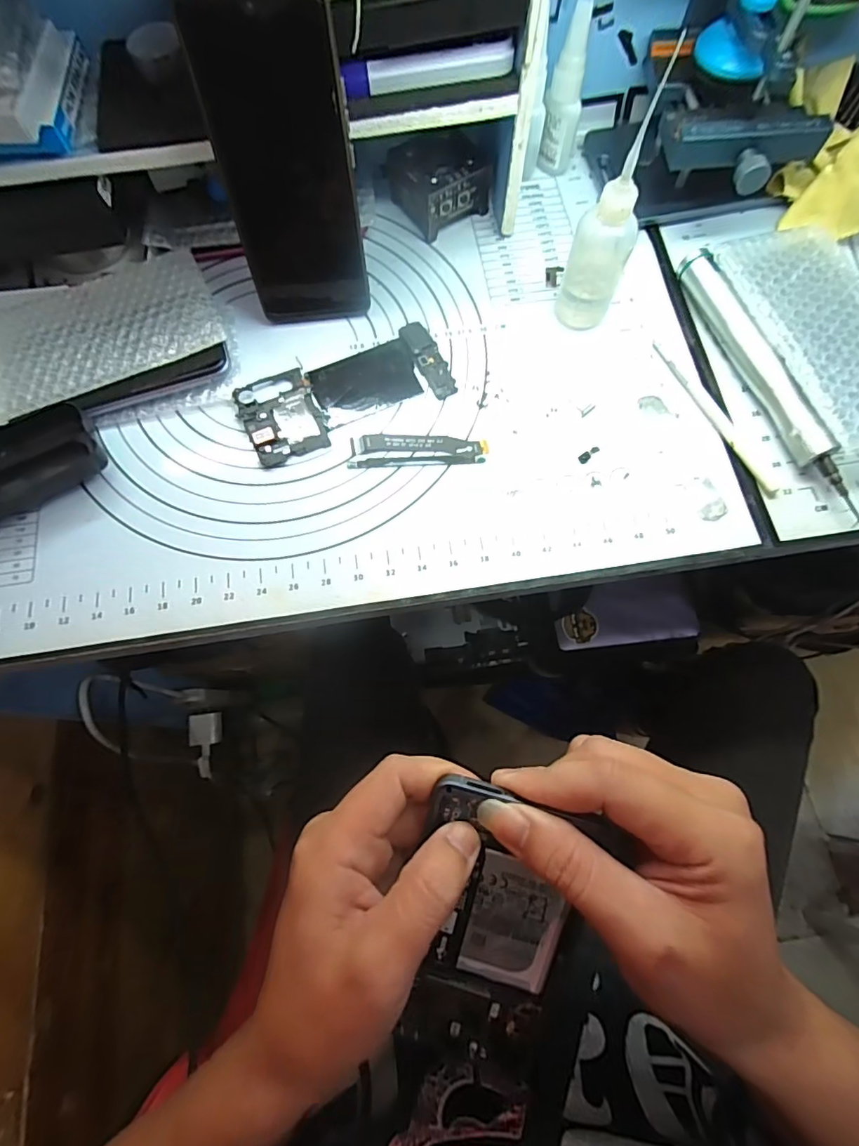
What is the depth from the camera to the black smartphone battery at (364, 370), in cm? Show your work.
Edge pixels: (315, 400), (414, 363)
Real size across the line of sight ≈ 7.3 cm
Size in the image = √((414 − 315)² + (400 − 363)²) = 106 px
Focal length ≈ 520 px
Distance = focal length × real size / size in the image = 520 × 7.3 / 106 = 35.8 cm
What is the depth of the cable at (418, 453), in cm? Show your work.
Edge pixels: (351, 450), (488, 450)
Real size across the line of sight ≈ 9.1 cm
Size in the image = 488 − 351 = 137 px
Distance = focal length × real size / size in the image = 520 × 9.1 / 137 = 34.5 cm
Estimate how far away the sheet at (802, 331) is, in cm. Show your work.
Edge pixels: (719, 245), (858, 455)
Real size across the line of sight ≈ 17.1 cm
Size in the image = √((858 − 719)² + (455 − 245)²) = 252 px
Distance = focal length × real size / size in the image = 520 × 17.1 / 252 = 35.3 cm
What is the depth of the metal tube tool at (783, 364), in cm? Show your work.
Edge pixels: (687, 257), (858, 524)
Real size across the line of sight ≈ 21.0 cm
Size in the image = √((858 − 687)² + (524 − 257)²) = 317 px
Distance = focal length × real size / size in the image = 520 × 21.0 / 317 = 34.4 cm
